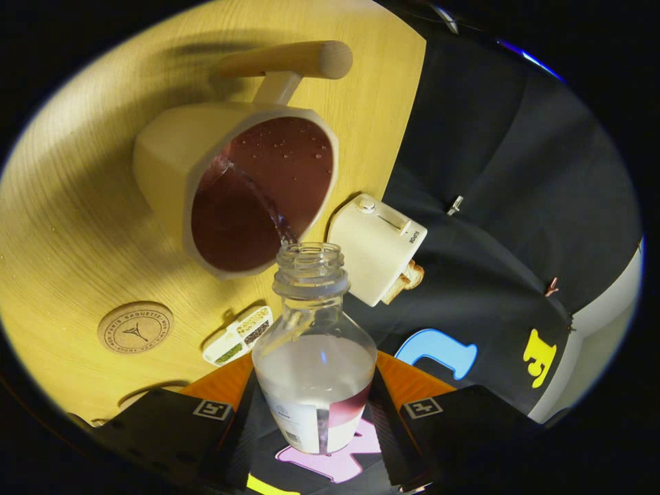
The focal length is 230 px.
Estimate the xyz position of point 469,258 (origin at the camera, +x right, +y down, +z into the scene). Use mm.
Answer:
(600, 46, 838)

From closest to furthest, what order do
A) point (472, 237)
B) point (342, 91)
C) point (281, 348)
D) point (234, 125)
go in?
1. point (234, 125)
2. point (281, 348)
3. point (342, 91)
4. point (472, 237)

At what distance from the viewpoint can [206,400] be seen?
61mm

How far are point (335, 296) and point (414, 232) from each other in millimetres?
319

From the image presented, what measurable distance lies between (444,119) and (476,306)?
875 millimetres

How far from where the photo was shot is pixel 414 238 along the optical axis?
1.183 feet

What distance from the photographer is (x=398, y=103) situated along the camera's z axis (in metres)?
0.314

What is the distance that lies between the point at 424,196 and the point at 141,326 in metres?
1.092

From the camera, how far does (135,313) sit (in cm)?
13.9

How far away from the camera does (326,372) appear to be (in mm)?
83

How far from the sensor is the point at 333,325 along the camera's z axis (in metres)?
0.094

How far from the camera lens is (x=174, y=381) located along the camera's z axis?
251 millimetres

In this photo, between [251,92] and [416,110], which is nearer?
[251,92]

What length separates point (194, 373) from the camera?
30.6 cm

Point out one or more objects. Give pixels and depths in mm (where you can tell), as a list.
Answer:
- small white toaster (379,247): 354 mm
- cream cup (176,151): 45 mm
- clear plastic bottle (313,357)
- small white tray (238,335): 311 mm
- wooden table (73,206)
- wooden handle (286,60)

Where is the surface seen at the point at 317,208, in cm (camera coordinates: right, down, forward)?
(-0.6, -2.1, 10.7)

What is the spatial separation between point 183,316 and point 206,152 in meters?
0.250

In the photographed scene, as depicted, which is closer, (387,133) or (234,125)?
(234,125)
